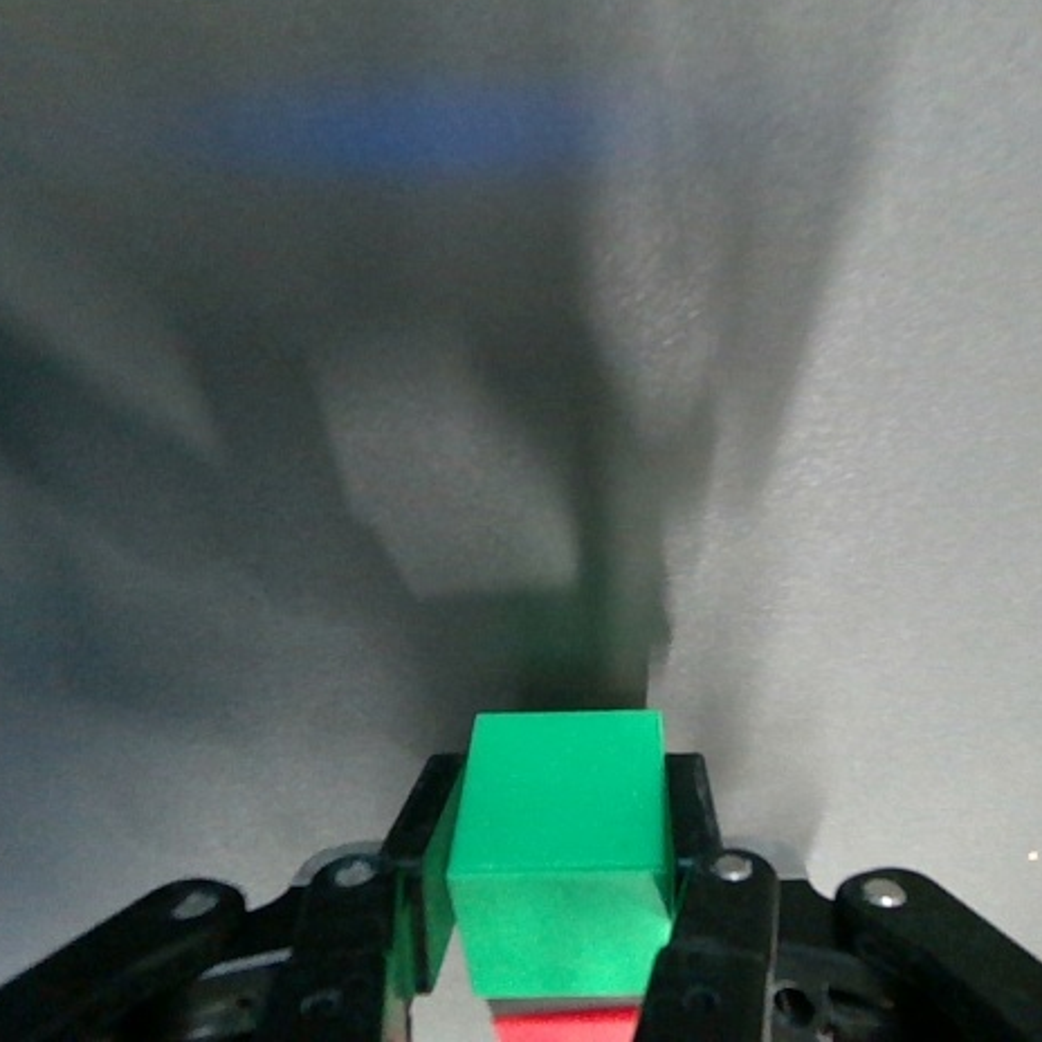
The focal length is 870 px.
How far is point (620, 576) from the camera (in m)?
0.151
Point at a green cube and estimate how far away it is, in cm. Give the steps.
Location: (562, 872)
Edges: (557, 715), (562, 996)
Size in the image = sqrt((562 - 557)^2 + (996 - 715)^2) = 281 px
True size ≈ 4.5 cm
Distance = focal length * true size / size in the image = 870 * 4.5 / 281 = 13.9 cm
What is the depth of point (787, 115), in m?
0.104
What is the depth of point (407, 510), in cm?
14.0
